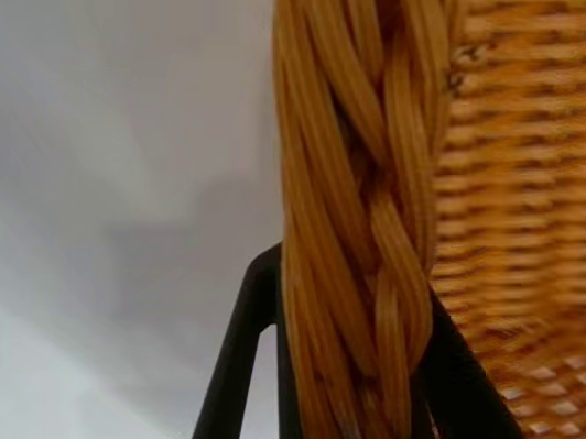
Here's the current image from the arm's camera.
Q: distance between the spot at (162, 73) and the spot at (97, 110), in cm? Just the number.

1.6

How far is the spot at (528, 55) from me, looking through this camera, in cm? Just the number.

15.1

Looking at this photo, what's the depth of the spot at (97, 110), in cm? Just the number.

15.1

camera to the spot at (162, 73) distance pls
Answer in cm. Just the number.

15.2

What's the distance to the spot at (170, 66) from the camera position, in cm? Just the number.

15.2

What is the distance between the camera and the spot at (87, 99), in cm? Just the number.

15.0

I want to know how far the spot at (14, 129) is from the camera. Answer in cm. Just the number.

14.7

